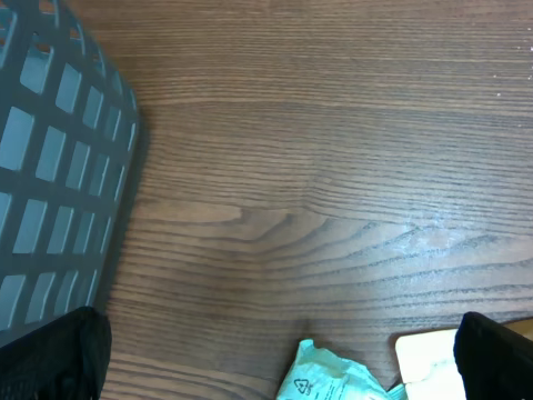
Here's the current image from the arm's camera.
How far off are the gripper fingertips from the green packet? Use inches. Leave out the unit.
Answer: 6.4
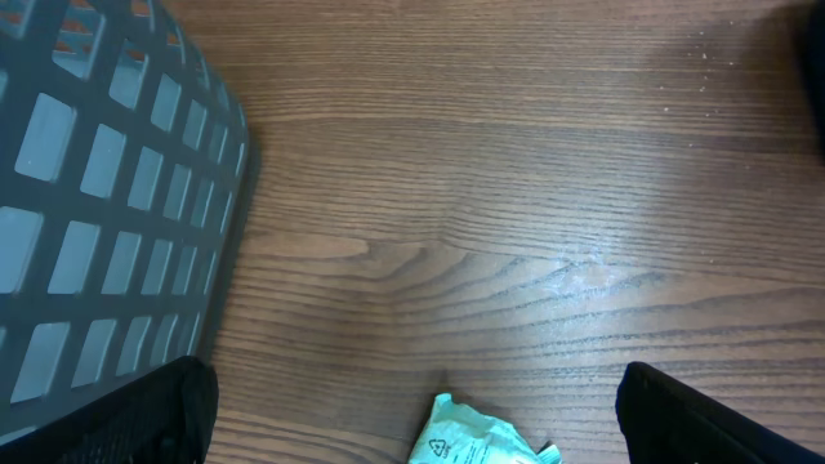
How far off are the gripper fingertips from the green packet? Use inches. Leave out the unit.
Answer: 6.4
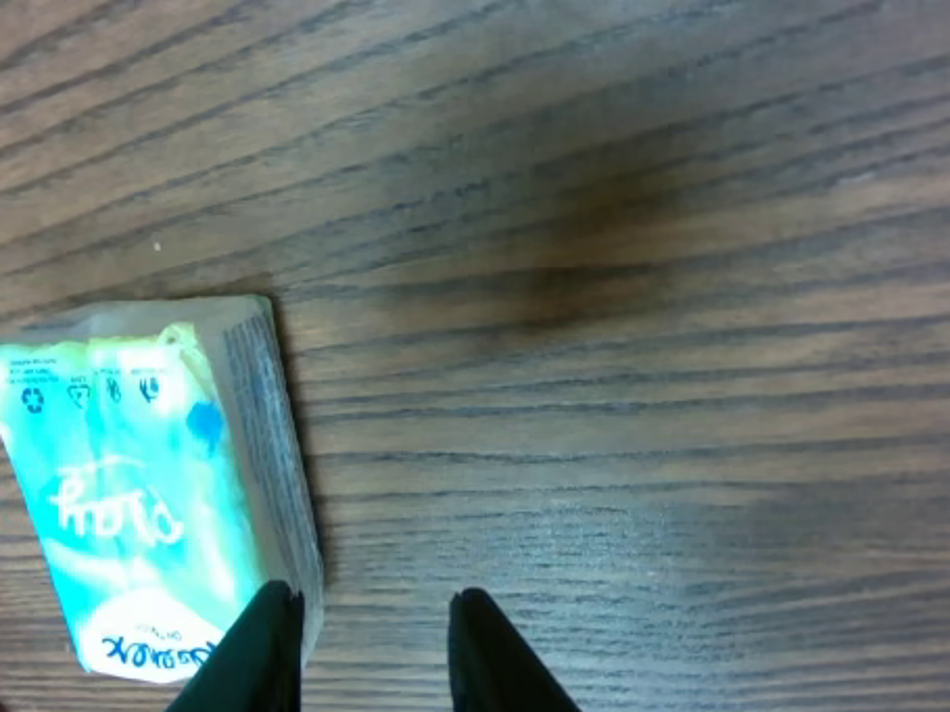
How far off are the gripper fingertips from the green packet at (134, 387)? Use inches. Leave out the unit.
Answer: 2.2
